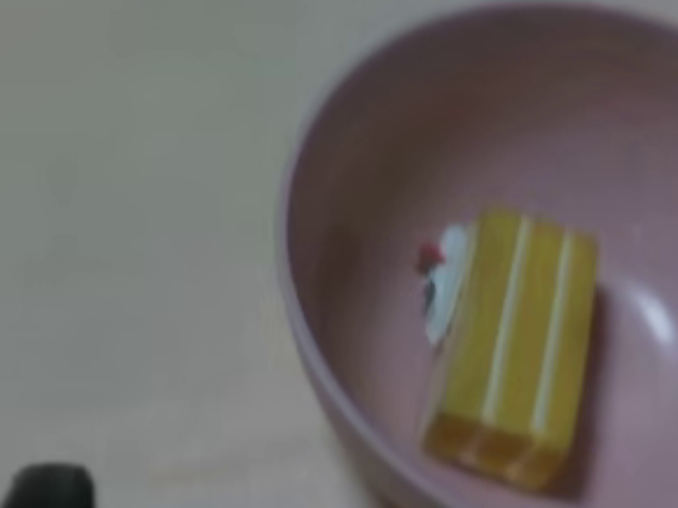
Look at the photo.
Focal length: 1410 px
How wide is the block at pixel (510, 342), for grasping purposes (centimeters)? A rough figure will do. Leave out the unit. 4
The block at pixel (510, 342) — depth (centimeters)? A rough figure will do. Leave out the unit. 37
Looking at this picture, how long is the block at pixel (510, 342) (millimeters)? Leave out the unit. 72
